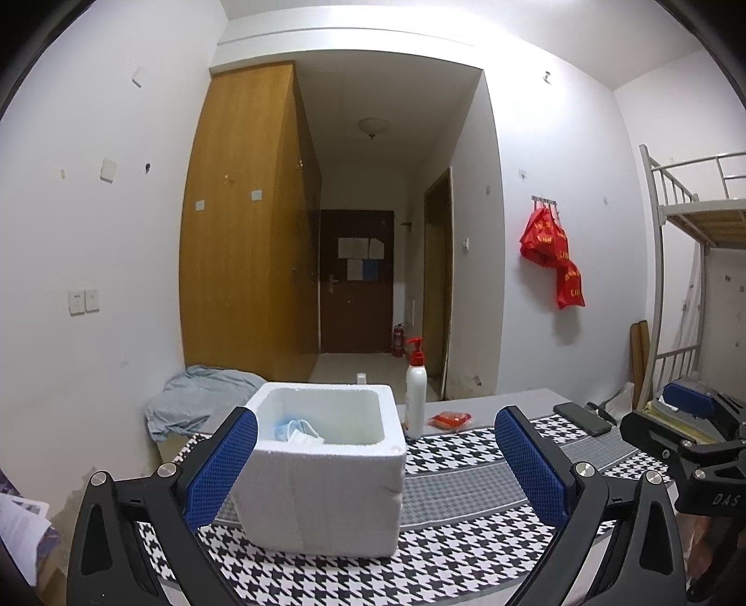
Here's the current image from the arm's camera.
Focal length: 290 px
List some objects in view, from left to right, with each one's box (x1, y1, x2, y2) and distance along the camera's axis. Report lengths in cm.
1. gray cloth: [145, 365, 266, 442]; 116.5 cm
2. wooden wardrobe: [180, 63, 321, 381]; 144.2 cm
3. white foam box: [231, 383, 406, 557]; 23.4 cm
4. blue face mask: [275, 419, 324, 444]; 36.4 cm
5. brown door: [319, 210, 394, 353]; 397.8 cm
6. ceiling lamp: [358, 117, 390, 140]; 228.1 cm
7. red fire extinguisher: [392, 324, 405, 358]; 401.4 cm
8. white pump bottle: [405, 337, 427, 440]; 52.6 cm
9. brown door: [422, 169, 453, 397]; 291.4 cm
10. red snack packet: [428, 411, 471, 431]; 56.8 cm
11. red plastic bag: [520, 205, 568, 268]; 132.7 cm
12. black smartphone: [553, 402, 612, 437]; 47.7 cm
13. red plastic bag: [556, 260, 585, 310]; 142.3 cm

